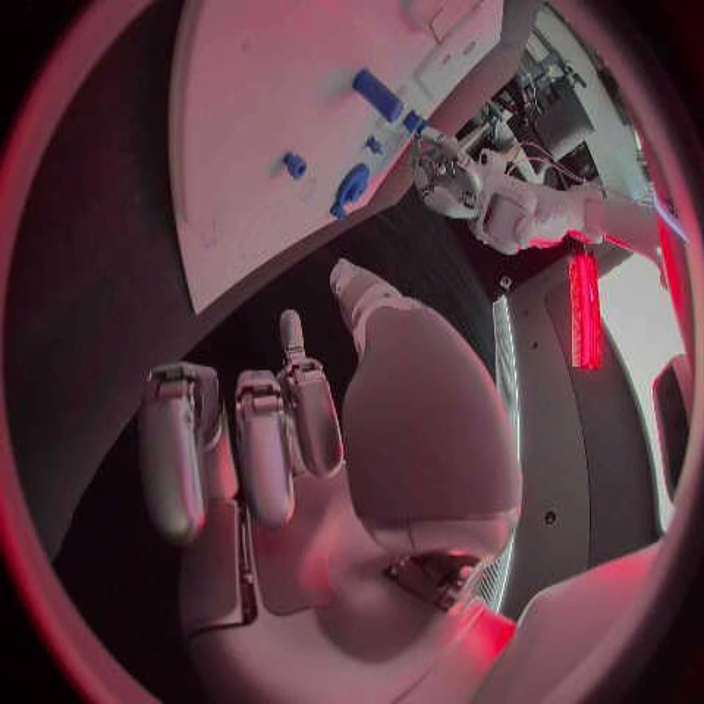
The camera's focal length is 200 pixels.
Operator: What's the spatial distance between the surface at column 189, row 288 and the surface at column 311, row 151?
Robot: ~144 mm
Operator: If I'm looking through this camera, how far away is the surface at column 241, row 175?
Robot: ~102 mm
Operator: Estimate how far from the lens the surface at column 282, row 154 is.
Robot: ~117 mm
Operator: Depth-wise, how much farther is the surface at column 189, row 288 than the surface at column 207, row 170?
Robot: ~60 mm
